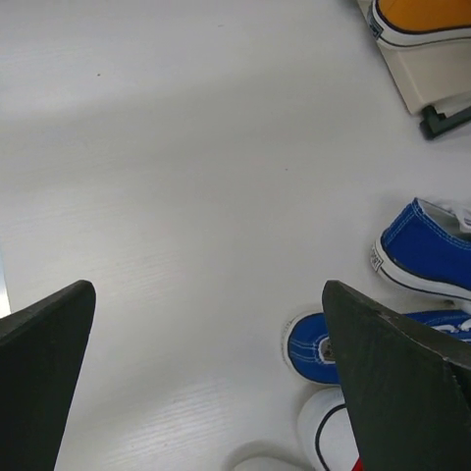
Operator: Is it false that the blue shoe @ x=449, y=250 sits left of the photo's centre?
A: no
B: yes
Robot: B
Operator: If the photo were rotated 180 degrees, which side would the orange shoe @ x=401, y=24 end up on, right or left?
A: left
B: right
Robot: A
